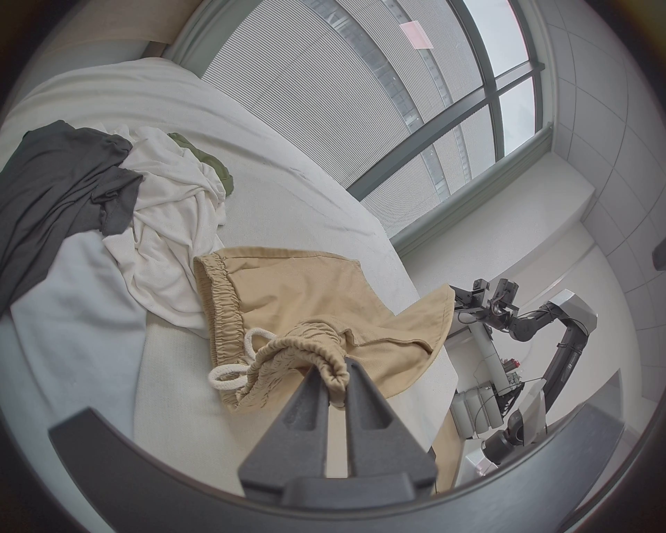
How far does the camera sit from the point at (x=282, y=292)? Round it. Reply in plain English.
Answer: Measured from the camera, the point at (x=282, y=292) is 24 cm away.
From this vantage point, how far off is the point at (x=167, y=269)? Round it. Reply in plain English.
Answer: From where the picture was taken, the point at (x=167, y=269) is about 14 cm away.
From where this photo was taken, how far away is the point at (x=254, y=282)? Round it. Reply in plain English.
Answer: The camera sees the point at (x=254, y=282) at a depth of 21 cm.
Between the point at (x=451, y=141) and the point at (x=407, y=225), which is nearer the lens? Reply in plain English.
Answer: In this photo, of the point at (x=407, y=225) and the point at (x=451, y=141), the one closer to the camera is the point at (x=451, y=141).
